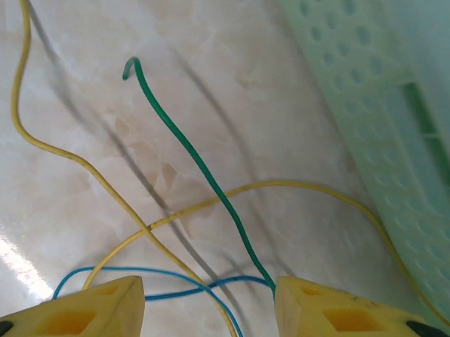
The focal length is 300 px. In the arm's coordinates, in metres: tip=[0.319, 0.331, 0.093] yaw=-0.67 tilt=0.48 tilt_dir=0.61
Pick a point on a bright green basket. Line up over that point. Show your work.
Bright green basket: pixel (375, 47)
Where the gripper would land: (188, 240)
Gap right in the picture ≈ 0.070 m
Gap up in the picture ≈ 0.089 m
Picture right, in the arm's axes = (cos(yaw), sin(yaw)) = (cos(-0.67), sin(-0.67)) = (0.784, -0.621)
Picture up, in the arm's axes = (-sin(yaw), cos(yaw)) = (0.621, 0.784)
Move = gap right × picture right + gap up × picture up = 0.070 × (0.784, -0.621) + 0.089 × (0.621, 0.784) = (0.110, 0.026) m
Goal = tip + move = (0.319, 0.331) + (0.110, 0.026) = (0.429, 0.357) m
Length of the move = √(0.110² + 0.026²) = 0.113 m
Lined up already (within 0.02 m)? 0.113 ≥ 0.02, so no
